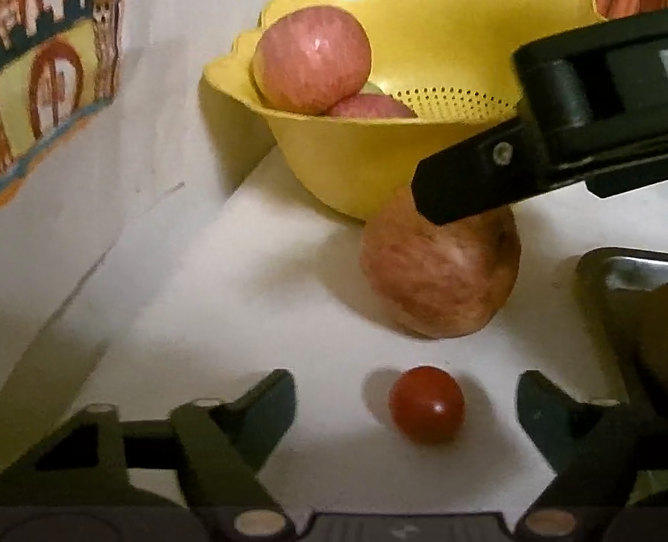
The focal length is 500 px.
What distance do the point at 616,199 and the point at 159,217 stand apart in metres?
0.308

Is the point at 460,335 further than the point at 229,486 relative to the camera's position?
Yes

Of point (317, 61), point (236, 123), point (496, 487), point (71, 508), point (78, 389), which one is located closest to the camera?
point (71, 508)

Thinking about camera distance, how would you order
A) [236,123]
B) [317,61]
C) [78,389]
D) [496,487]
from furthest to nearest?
[236,123]
[317,61]
[78,389]
[496,487]

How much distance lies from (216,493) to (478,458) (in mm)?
113

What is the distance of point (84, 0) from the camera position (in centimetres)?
13.1

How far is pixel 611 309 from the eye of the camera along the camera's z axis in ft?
0.669

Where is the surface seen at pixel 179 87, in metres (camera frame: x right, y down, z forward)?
(-0.075, -0.085, 0.216)

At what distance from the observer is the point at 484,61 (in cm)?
31.5

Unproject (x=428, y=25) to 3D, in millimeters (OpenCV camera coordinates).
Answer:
(62, -173, 314)

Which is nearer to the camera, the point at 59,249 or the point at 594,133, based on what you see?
the point at 594,133

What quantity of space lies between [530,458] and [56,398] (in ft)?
0.554

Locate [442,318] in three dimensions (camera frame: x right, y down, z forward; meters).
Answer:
(0.038, 0.017, 0.171)

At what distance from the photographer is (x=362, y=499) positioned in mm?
142

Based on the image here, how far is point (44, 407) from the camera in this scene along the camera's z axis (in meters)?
0.148

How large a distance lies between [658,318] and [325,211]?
0.181 meters

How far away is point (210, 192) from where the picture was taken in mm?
271

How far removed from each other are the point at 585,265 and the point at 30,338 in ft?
0.807

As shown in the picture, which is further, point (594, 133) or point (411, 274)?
point (411, 274)

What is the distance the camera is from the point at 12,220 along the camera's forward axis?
0.122 meters

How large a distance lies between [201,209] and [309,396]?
130 millimetres

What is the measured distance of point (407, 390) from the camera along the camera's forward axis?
6.12 inches

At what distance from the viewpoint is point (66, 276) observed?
157 mm
